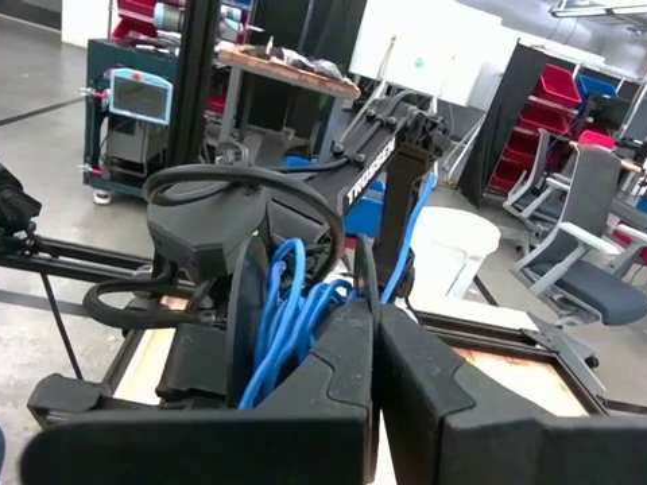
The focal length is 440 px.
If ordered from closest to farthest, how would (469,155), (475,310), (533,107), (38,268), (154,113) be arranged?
(38,268) → (475,310) → (154,113) → (533,107) → (469,155)

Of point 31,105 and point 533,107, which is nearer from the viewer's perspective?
point 31,105

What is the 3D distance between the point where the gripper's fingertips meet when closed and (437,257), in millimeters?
1813

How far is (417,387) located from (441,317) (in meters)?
0.815

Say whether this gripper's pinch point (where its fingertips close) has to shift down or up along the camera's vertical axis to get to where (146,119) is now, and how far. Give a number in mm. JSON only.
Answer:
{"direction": "up", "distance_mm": 656}

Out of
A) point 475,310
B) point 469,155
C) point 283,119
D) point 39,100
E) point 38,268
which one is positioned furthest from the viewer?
point 469,155

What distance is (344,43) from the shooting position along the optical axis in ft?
12.124

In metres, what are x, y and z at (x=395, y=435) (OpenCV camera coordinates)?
(0.013, 0.036, 0.080)

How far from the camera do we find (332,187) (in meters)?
0.389

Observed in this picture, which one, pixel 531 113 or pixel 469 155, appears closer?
pixel 531 113

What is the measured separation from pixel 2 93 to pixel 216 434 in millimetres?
4750

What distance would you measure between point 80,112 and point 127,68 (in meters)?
2.070

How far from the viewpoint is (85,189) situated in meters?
2.605

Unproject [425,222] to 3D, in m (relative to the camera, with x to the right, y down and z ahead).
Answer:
(0.449, -0.085, 1.911)

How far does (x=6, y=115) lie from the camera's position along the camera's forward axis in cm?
331.8

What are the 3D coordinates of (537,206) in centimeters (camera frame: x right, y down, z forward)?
(168.7, -28.0, 339.4)

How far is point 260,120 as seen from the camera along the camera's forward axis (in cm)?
346.5

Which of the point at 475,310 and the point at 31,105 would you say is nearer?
the point at 475,310

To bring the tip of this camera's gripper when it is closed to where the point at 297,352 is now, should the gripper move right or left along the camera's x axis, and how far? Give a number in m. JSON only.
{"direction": "left", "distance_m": 0.019}

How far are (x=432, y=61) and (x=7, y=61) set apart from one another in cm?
452.7

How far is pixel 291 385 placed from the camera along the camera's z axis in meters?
0.063

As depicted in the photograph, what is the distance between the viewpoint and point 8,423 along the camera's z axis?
1.251 m

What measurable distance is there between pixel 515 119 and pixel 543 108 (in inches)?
11.99

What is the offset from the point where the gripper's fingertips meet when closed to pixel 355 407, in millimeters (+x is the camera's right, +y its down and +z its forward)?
(-9, 3, -51)

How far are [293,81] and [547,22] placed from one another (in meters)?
4.284

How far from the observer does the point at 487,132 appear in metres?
4.500

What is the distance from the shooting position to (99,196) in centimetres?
251.3
